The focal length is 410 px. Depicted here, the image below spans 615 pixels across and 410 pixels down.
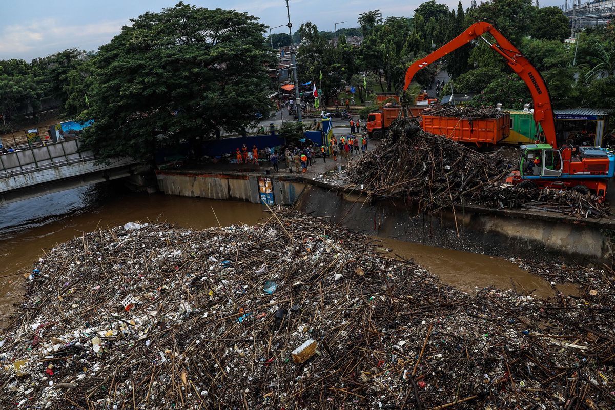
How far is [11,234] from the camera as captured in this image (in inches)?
923

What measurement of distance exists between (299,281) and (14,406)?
7.24m

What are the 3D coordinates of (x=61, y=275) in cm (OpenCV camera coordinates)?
(-868, 251, 1465)

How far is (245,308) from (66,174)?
62.1ft

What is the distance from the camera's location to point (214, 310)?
11.2 m

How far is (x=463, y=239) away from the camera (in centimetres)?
1513

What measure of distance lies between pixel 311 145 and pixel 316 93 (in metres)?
6.94

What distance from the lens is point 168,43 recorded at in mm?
24312

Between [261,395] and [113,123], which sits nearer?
[261,395]

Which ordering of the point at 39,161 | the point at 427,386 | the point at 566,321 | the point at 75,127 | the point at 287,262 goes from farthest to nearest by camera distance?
the point at 75,127, the point at 39,161, the point at 287,262, the point at 566,321, the point at 427,386

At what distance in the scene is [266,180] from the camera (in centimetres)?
2245

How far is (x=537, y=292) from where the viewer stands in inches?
479

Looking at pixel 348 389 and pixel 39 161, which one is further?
pixel 39 161

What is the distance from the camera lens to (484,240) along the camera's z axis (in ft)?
48.3

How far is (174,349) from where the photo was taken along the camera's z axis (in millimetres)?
9805

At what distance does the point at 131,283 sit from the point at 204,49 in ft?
53.5

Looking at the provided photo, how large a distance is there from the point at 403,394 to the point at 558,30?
53.6 metres

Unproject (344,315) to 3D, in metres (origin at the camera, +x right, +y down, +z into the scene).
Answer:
(0.90, 2.74, 10.24)

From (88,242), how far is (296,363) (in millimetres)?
11747

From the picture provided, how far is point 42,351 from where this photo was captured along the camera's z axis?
10.6 metres

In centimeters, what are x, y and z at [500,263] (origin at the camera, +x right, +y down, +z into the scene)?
(650, 196, 1395)

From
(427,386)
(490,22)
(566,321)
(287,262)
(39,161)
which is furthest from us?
(490,22)

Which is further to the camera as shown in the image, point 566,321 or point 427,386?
point 566,321
